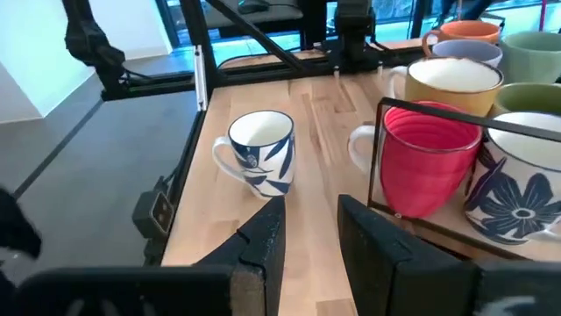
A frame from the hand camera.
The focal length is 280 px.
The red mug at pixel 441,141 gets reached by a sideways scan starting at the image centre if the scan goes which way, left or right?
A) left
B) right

B

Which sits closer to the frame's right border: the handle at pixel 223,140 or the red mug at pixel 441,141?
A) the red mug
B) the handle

A

